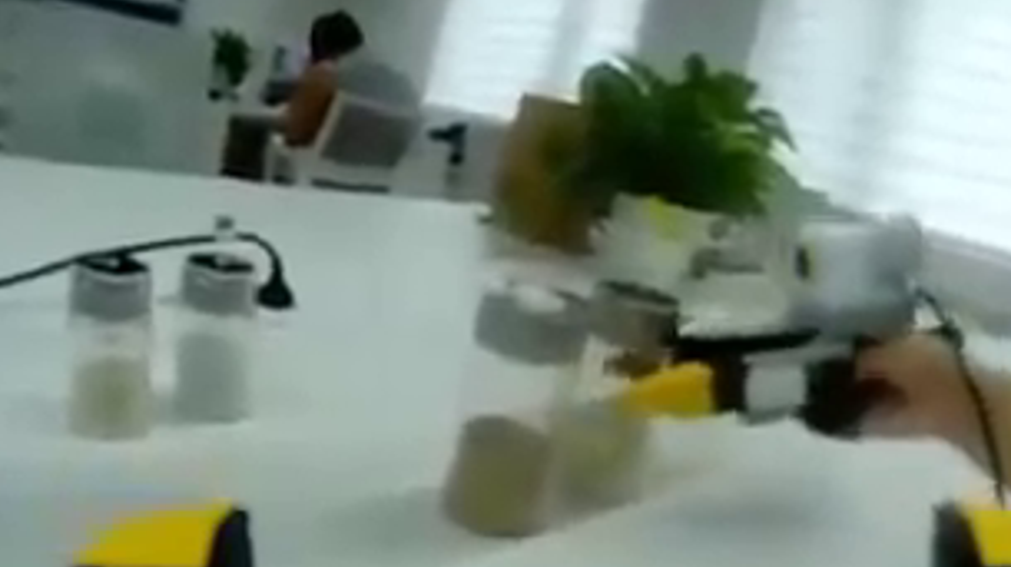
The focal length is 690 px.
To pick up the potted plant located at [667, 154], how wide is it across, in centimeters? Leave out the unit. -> 34.3
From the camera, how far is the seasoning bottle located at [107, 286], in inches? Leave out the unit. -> 10.9
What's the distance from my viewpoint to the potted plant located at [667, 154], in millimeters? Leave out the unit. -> 1058
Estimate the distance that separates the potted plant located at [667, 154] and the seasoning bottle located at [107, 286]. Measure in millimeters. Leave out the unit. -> 865
